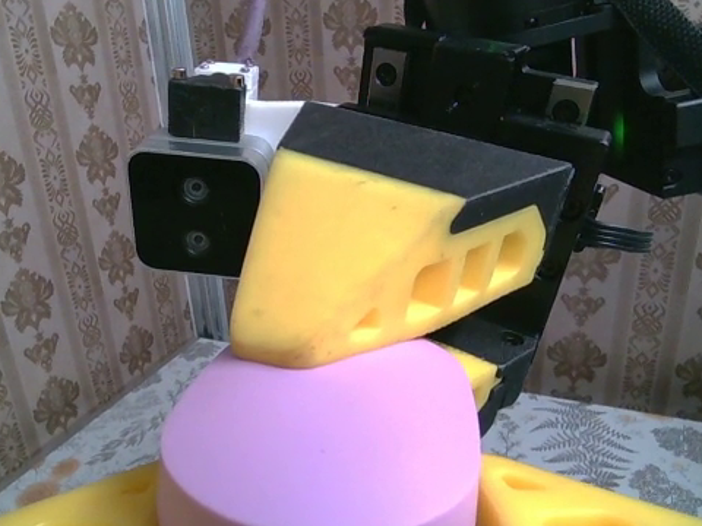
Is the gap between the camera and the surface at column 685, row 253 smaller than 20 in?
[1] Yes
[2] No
[2] No
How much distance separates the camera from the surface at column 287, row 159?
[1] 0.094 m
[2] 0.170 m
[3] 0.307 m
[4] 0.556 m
[1] 0.094 m
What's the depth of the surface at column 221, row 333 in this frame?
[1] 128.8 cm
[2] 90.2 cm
[2] 90.2 cm
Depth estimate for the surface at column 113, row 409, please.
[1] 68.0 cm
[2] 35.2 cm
[1] 68.0 cm
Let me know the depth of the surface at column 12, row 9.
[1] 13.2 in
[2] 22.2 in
[2] 22.2 in
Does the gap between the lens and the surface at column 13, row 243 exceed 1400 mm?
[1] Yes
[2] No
[2] No
